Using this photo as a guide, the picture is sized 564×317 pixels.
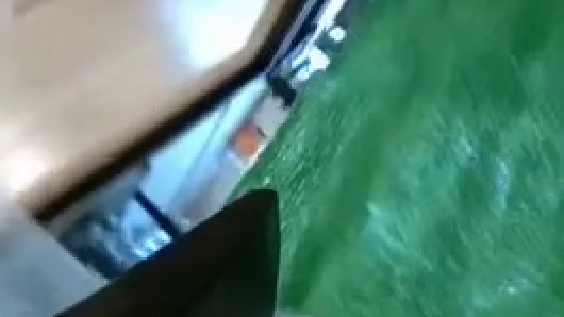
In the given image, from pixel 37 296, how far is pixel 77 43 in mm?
168

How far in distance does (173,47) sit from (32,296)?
225mm

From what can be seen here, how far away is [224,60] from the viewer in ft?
2.407

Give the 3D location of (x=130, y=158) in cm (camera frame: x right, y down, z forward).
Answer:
(-15.0, -0.2, 73.0)

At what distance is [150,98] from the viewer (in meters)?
0.654

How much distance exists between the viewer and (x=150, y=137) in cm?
74.6

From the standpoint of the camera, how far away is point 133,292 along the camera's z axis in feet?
0.247

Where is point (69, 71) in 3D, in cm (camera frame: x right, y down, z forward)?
(-14.1, -6.0, 48.2)

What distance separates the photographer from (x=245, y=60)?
0.799 meters

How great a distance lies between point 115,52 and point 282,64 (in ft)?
1.139

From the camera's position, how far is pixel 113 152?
27.69 inches

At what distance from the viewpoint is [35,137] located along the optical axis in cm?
53.0

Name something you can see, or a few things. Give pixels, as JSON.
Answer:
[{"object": "loose strip", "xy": [448, 245]}]

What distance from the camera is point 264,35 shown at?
0.771 m
